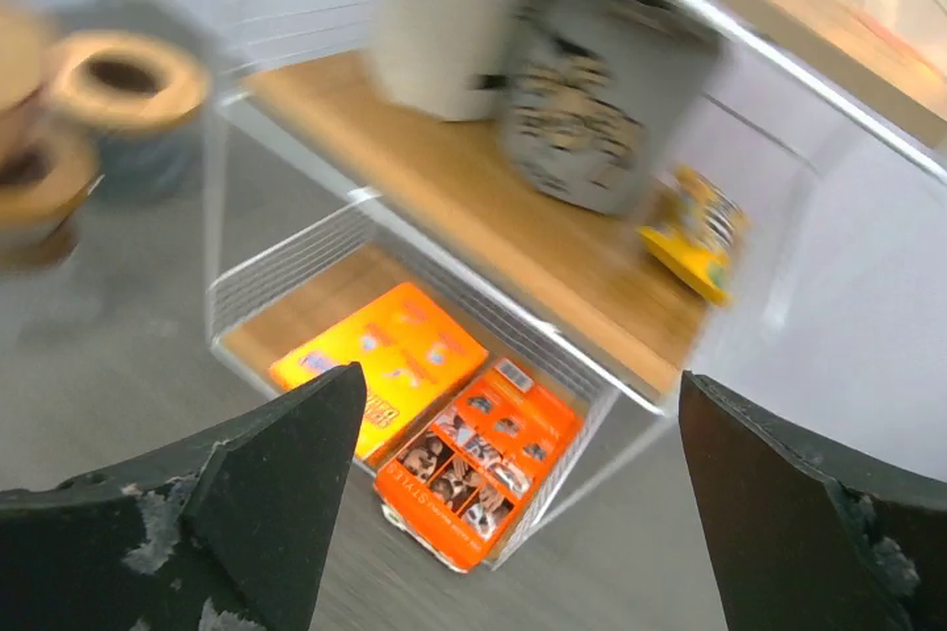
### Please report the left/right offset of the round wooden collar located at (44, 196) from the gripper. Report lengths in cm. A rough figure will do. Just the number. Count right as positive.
-28

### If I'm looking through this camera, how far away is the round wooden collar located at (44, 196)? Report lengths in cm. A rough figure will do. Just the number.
33

